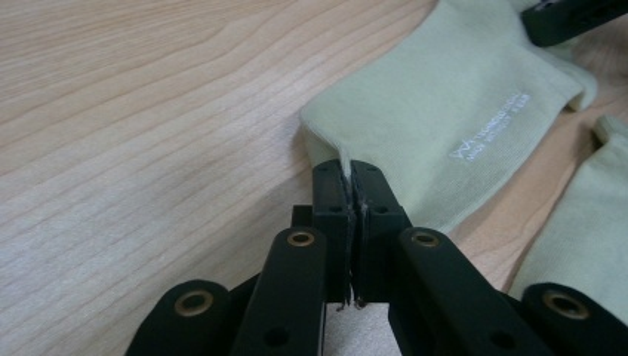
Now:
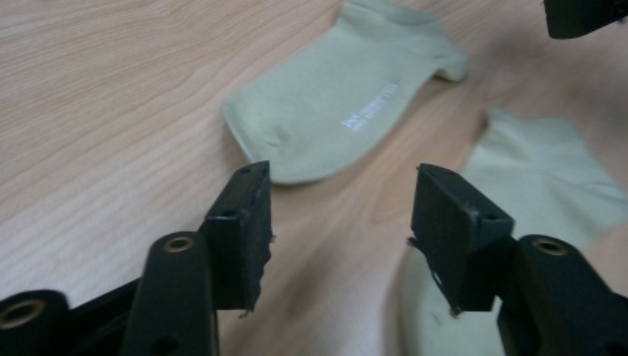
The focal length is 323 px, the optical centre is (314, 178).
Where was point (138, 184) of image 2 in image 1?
[136, 173]
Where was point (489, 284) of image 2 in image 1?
on the gripper
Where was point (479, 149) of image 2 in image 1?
[586, 170]
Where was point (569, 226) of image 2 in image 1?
out of view
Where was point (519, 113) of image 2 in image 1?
out of view
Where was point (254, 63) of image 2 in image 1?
[304, 23]
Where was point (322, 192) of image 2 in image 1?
hidden
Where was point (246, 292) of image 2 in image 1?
on the gripper
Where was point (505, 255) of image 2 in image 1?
on the gripper
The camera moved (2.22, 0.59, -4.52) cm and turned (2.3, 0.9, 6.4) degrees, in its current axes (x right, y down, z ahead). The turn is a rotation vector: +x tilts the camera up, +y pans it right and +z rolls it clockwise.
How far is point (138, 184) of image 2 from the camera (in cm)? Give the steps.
Match in image 1: (136, 173)
Lens distortion: small
Without the rotation = (136, 173) rotated by (-2.3, -0.9, -6.4) degrees = (130, 206)
Parallax in y = 206 - 184 = 22 px
Pixels from centre = 206 - 178 = 28 px
Depth = (focal length * move down - pixels from centre * move ahead) / parallax = (323 * 0.59 - 28 * (-4.52)) / 22 = (190.57 - (-126.56)) / 22 = 317.13 / 22 = 14.4 cm
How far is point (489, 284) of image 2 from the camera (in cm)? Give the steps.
Match in image 1: it moves with the camera, so can't triangulate
Depth by eye ≈ 7.6 cm
